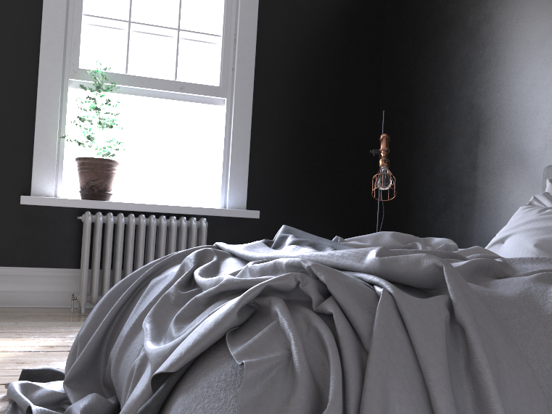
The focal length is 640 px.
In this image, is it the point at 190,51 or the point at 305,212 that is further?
the point at 305,212

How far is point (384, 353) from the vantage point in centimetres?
157

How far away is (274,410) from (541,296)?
1.07 meters

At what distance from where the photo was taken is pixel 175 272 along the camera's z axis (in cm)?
276

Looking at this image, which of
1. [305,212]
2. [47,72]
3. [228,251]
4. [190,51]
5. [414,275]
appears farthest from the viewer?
[305,212]

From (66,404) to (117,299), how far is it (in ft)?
1.72

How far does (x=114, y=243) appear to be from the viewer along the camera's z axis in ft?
17.4

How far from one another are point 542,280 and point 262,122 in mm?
4011

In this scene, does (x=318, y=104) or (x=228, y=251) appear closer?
(x=228, y=251)

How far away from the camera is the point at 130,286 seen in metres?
2.84

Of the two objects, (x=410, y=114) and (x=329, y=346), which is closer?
(x=329, y=346)

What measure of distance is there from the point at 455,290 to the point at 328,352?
40 centimetres

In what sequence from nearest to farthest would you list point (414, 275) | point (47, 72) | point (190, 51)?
point (414, 275) < point (47, 72) < point (190, 51)

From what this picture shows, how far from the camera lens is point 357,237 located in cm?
335

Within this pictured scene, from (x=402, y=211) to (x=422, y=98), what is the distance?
1033 millimetres

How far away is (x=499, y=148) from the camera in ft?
15.8

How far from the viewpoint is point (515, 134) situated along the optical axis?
4681 mm

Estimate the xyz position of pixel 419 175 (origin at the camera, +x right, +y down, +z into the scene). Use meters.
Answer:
(1.27, -0.28, 5.75)

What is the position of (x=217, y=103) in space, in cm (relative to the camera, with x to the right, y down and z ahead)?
(-53, -93, 577)

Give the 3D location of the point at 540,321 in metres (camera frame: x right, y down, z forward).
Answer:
(0.78, 0.34, 1.93)

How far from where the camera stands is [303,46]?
6.14m

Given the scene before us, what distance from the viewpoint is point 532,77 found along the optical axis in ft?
15.0

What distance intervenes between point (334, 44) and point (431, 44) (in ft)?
3.21
